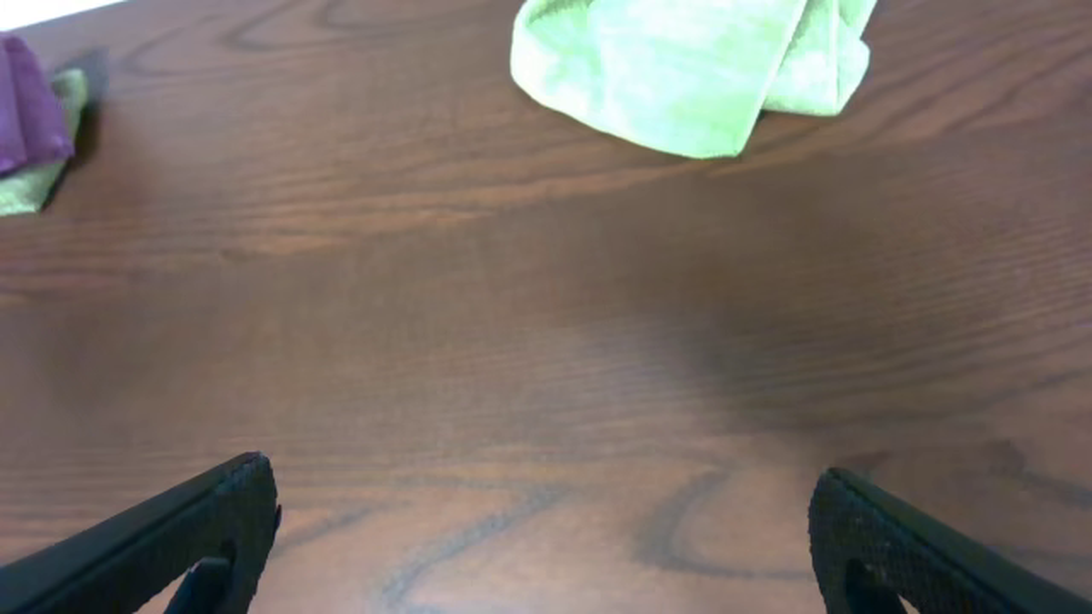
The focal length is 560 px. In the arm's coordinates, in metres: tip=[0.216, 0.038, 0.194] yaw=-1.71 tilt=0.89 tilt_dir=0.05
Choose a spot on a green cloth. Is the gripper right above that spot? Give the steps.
Green cloth: pixel (666, 69)
Going straight down, the gripper lands at: (631, 544)
Gap right in the picture ≈ 0.042 m
Gap up in the picture ≈ 0.284 m
Picture right, in the arm's axes = (cos(yaw), sin(yaw)) = (cos(-1.71), sin(-1.71)) = (-0.139, -0.990)
Picture up, in the arm's axes = (-sin(yaw), cos(yaw)) = (0.990, -0.139)
Move = gap right × picture right + gap up × picture up = 0.042 × (-0.139, -0.990) + 0.284 × (0.990, -0.139) = (0.275, -0.081) m
Goal = tip + move = (0.216, 0.038) + (0.275, -0.081) = (0.491, -0.043) m
Length of the move = √(0.275² + (-0.081)²) = 0.287 m
Lined up (within 0.02 m)? 0.287 ≥ 0.02, so no
